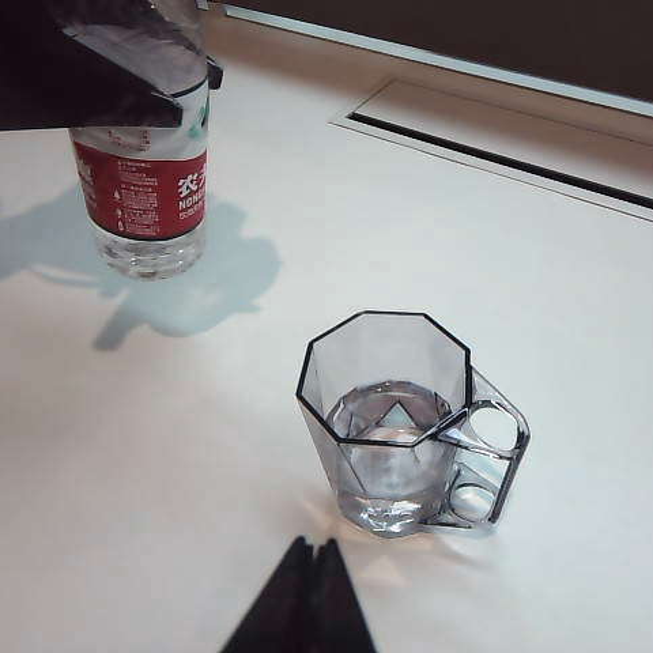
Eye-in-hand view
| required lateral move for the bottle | left |
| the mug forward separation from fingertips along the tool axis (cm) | 20.2 |
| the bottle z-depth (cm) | 31.1 |
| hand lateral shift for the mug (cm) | 1.3 to the right |
